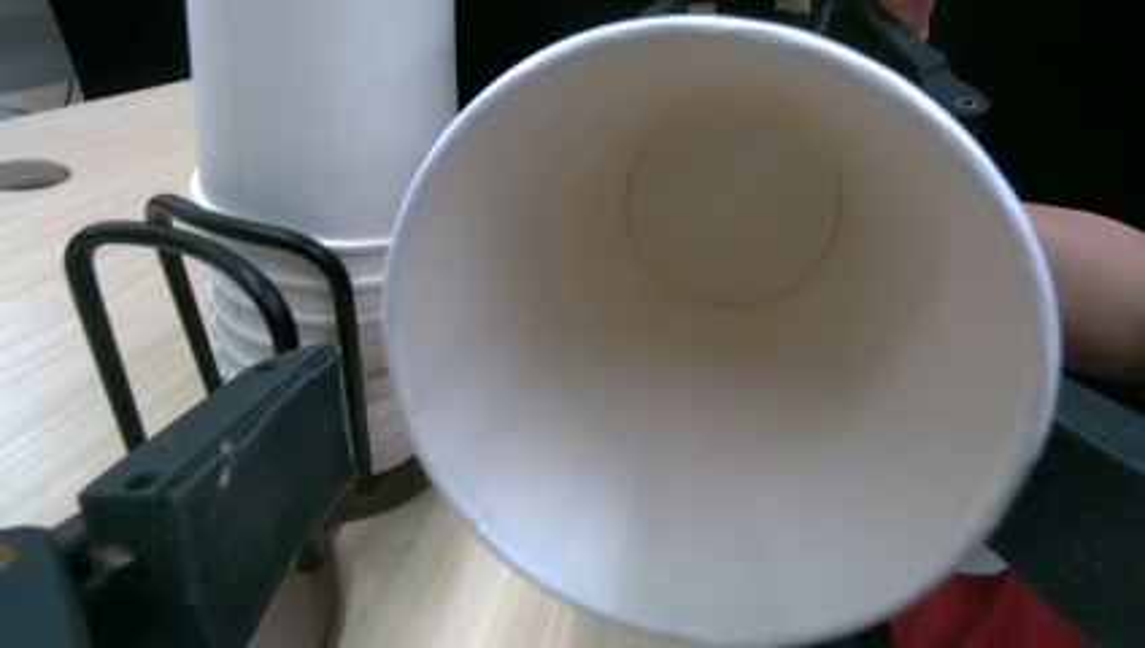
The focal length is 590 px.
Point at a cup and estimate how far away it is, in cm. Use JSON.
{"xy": [730, 336], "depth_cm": 15.6}
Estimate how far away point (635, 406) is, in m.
0.13
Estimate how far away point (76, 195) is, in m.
0.39
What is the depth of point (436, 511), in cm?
25.1
